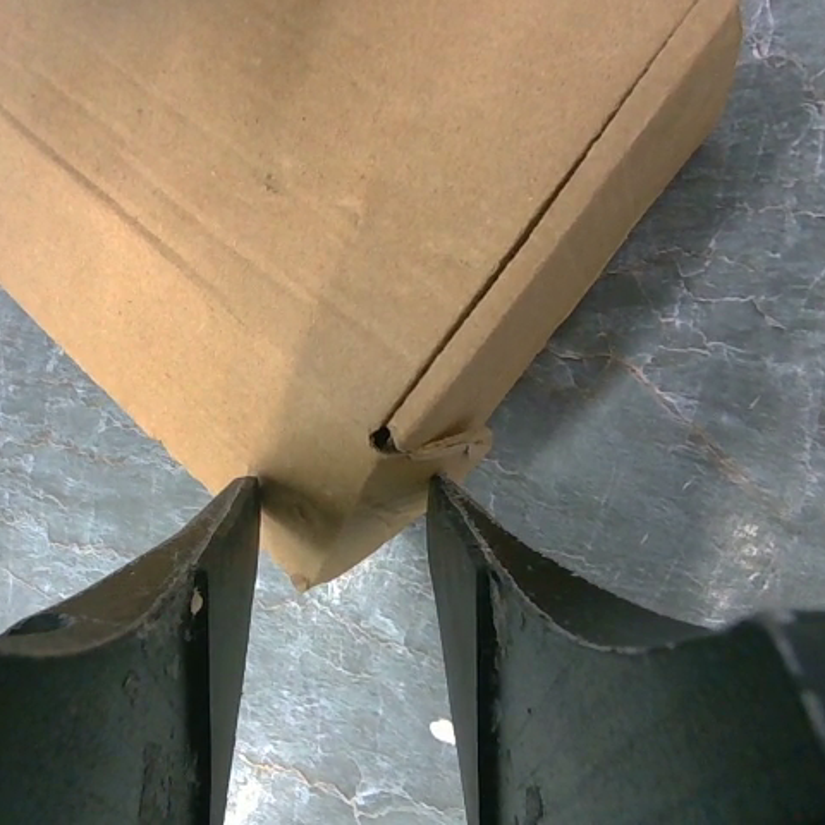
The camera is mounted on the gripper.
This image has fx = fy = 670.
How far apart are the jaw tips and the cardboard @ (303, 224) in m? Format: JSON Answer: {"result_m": 0.059}
